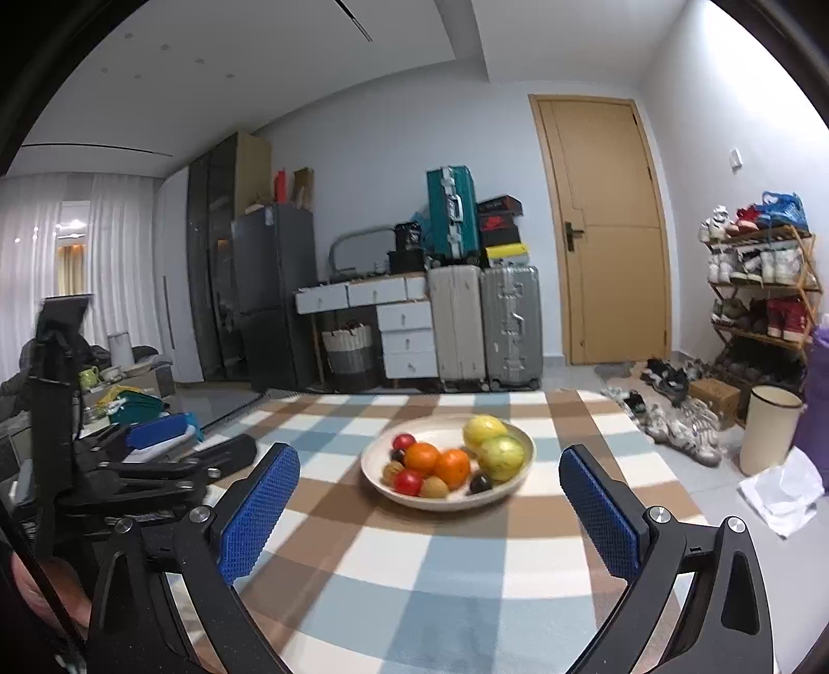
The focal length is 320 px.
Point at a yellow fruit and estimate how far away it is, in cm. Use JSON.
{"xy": [482, 426], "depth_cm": 35.3}
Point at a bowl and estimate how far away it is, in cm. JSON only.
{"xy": [444, 431], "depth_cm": 42.6}
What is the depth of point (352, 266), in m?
2.35
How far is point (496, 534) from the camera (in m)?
0.24
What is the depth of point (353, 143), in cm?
214.7
